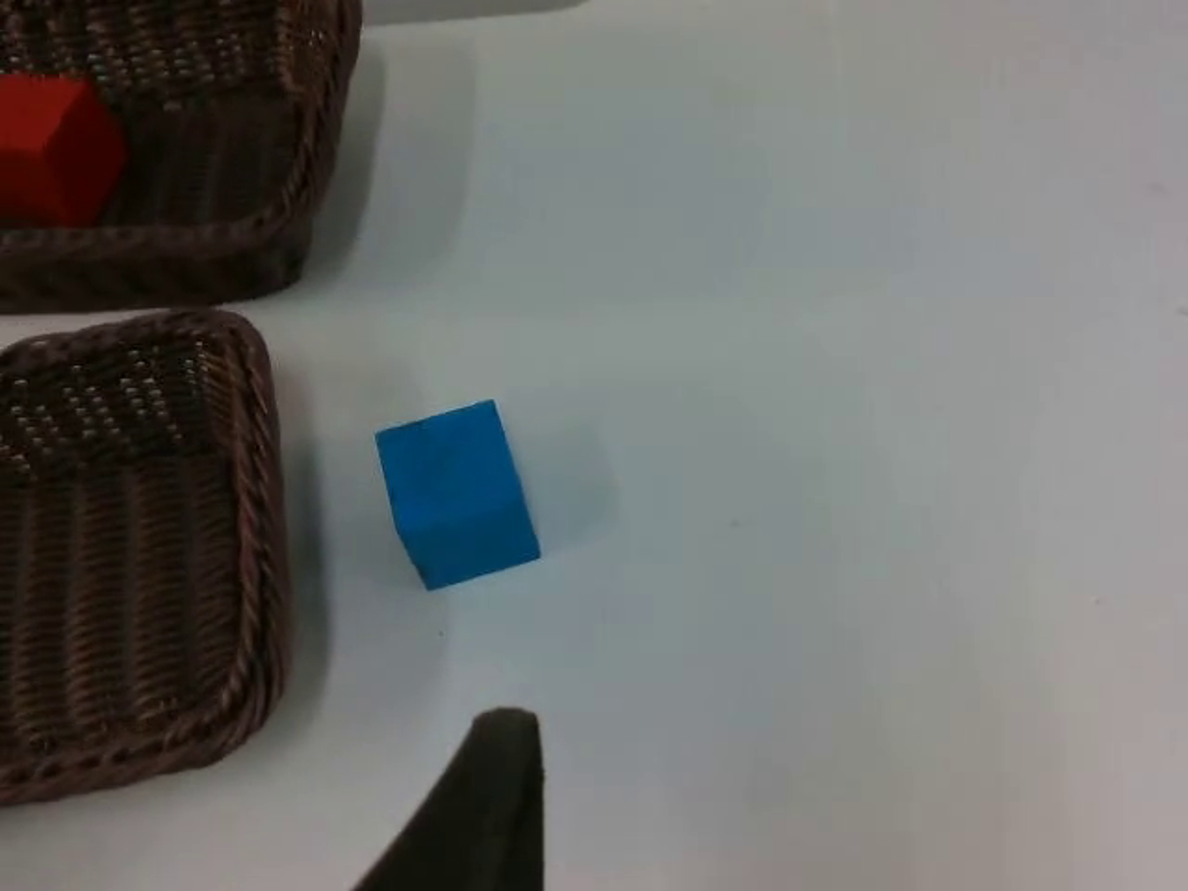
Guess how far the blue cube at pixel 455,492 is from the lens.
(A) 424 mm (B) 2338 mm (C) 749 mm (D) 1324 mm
(A) 424 mm
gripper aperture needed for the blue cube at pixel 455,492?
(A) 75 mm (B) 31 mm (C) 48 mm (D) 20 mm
(C) 48 mm
